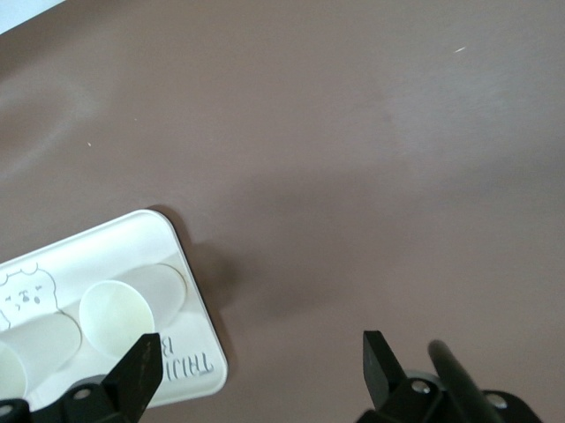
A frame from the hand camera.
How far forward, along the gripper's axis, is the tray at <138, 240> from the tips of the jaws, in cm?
22.0 centimetres.
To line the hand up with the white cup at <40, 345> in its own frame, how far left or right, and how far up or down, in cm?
It's 25.2 centimetres left and 10.7 centimetres down.
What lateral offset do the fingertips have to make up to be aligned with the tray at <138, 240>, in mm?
151 millimetres left, roughly.
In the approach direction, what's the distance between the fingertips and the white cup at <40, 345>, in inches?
I'd say 7.6 inches.
